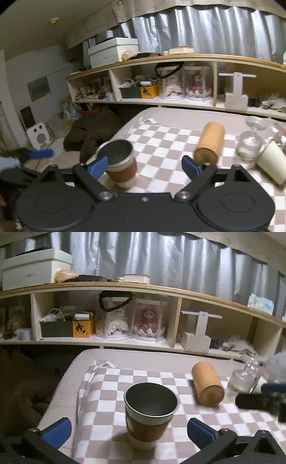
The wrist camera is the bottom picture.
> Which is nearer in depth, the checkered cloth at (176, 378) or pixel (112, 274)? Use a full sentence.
Looking at the checkered cloth at (176, 378) and pixel (112, 274), what sits nearer the lens is the checkered cloth at (176, 378).
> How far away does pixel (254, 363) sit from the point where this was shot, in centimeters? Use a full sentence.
In this image, the depth of pixel (254, 363) is roughly 40.7 cm.
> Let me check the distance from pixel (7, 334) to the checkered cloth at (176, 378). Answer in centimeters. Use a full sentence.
The segment joining pixel (7, 334) and the checkered cloth at (176, 378) has a length of 96.5 cm.
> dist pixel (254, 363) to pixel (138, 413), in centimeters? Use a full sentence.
A string stretched from pixel (254, 363) to pixel (138, 413) would measure 36.2 cm.
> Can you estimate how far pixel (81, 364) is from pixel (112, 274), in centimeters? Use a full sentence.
The direct distance between pixel (112, 274) and pixel (81, 364) works out to 65.5 cm.
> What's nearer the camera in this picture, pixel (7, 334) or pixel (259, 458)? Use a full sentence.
Of the two, pixel (7, 334) and pixel (259, 458), the one nearest the camera is pixel (259, 458).
